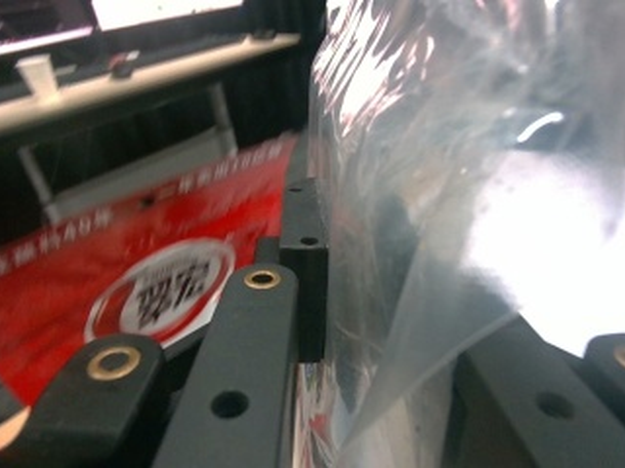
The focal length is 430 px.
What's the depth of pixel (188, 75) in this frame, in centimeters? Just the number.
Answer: 118.0
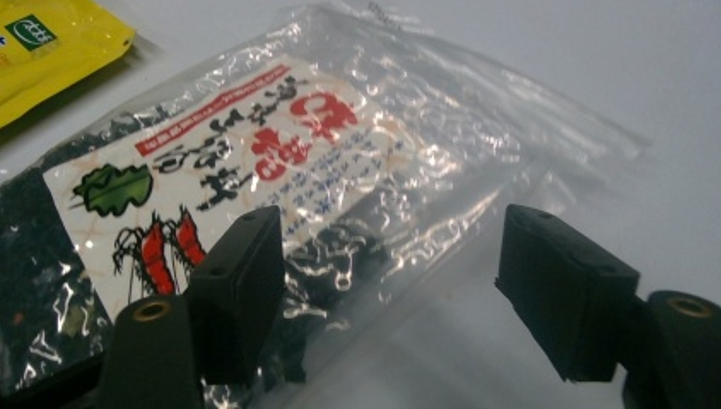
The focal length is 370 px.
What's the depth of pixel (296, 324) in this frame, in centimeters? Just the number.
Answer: 13.6
